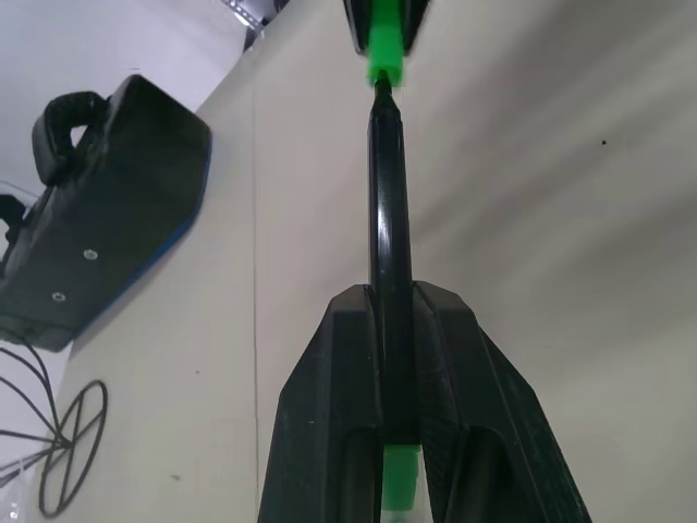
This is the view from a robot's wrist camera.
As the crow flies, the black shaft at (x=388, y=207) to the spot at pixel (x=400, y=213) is 0.3 cm.
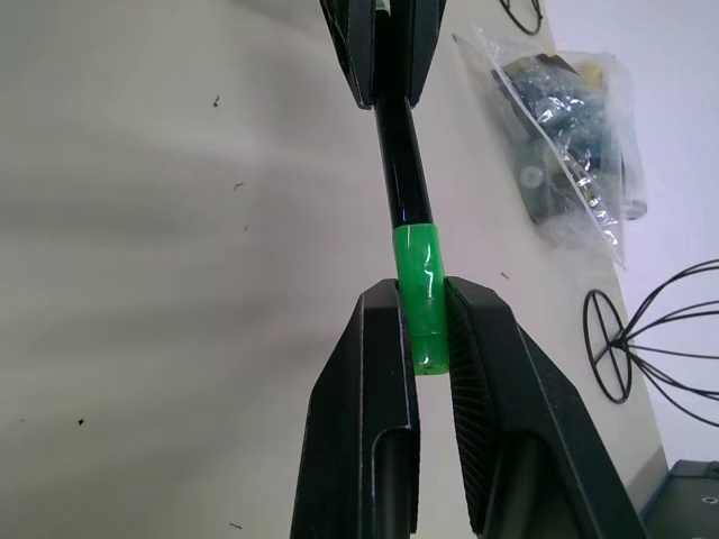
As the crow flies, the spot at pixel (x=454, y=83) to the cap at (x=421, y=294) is 36.8 cm.
